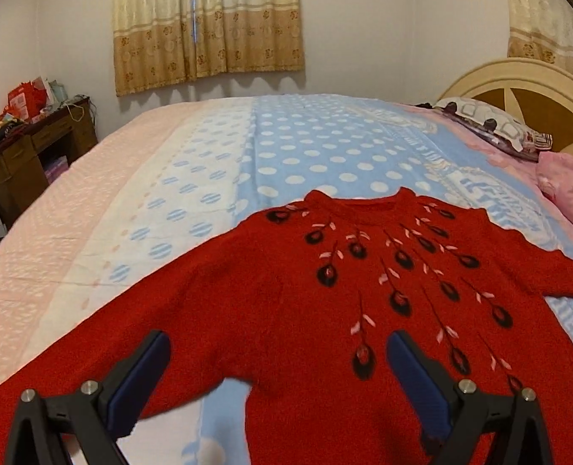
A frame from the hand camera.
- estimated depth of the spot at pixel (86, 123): 1.37 m
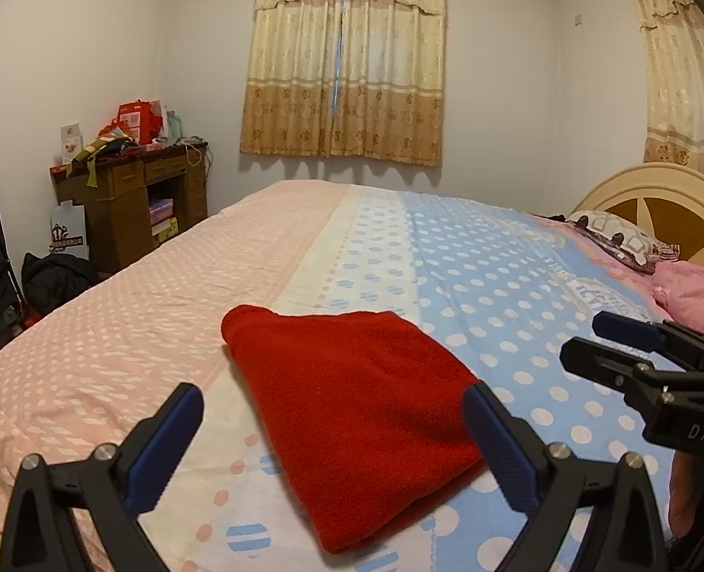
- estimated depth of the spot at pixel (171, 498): 0.13 m
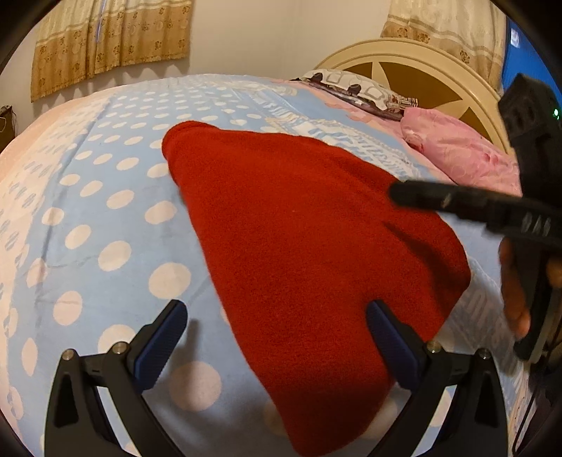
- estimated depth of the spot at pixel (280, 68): 1.51 m
